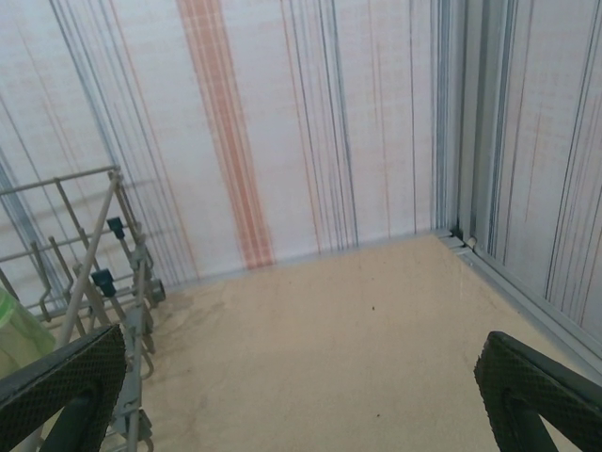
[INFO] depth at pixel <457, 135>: 18.3 inches
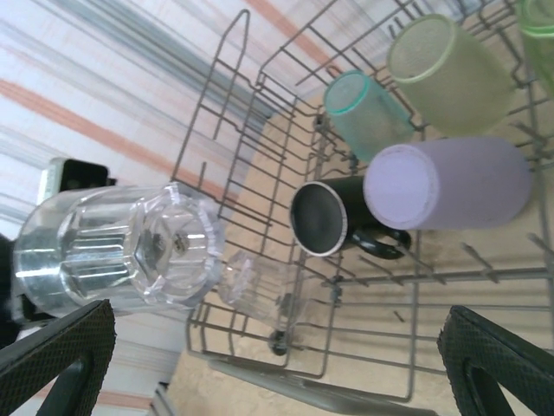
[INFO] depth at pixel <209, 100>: 35.2 inches
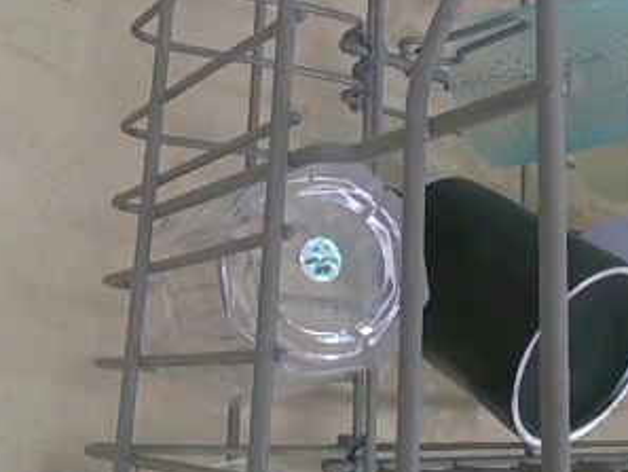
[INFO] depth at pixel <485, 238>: 12.8 inches
